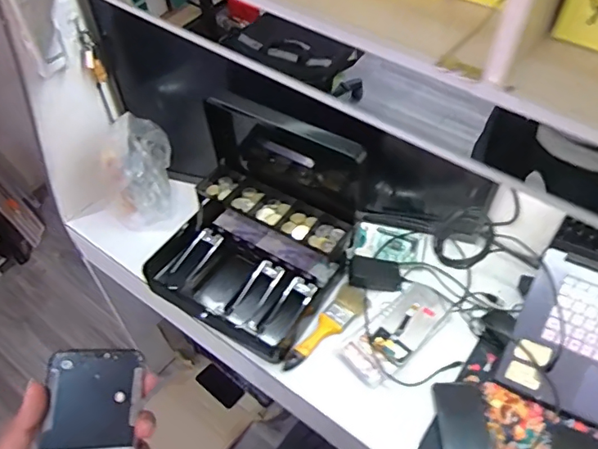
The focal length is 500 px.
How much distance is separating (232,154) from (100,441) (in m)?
0.656

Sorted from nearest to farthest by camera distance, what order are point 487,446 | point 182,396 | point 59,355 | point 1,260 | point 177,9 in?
1. point 59,355
2. point 487,446
3. point 182,396
4. point 1,260
5. point 177,9

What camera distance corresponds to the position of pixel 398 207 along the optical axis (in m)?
1.030

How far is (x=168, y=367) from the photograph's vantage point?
157.2cm

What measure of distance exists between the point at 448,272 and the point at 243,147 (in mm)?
478

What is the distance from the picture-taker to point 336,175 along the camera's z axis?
0.923 meters

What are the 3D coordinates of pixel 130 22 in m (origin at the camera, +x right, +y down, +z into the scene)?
(-0.297, -0.357, 0.910)

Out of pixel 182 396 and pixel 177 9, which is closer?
pixel 182 396

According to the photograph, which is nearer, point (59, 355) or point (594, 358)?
point (59, 355)

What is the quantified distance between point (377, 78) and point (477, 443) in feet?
6.247

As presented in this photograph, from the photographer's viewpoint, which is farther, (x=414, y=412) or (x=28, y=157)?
(x=28, y=157)

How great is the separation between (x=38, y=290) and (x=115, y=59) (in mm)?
1073

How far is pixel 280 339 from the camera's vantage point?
33.78 inches

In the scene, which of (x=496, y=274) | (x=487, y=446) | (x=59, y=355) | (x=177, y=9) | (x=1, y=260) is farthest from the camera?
(x=177, y=9)

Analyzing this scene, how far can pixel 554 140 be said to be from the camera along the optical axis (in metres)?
0.979

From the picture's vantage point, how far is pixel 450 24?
21.96 inches

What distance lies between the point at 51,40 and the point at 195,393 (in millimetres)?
1091

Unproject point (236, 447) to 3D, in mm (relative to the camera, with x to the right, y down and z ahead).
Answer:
(-178, 637, 1447)

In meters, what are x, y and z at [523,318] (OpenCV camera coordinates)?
(0.364, 0.152, 0.793)

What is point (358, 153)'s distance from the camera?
2.476 feet

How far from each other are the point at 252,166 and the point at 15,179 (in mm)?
1229

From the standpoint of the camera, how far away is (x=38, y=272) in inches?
70.62

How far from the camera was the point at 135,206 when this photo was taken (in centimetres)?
97.5
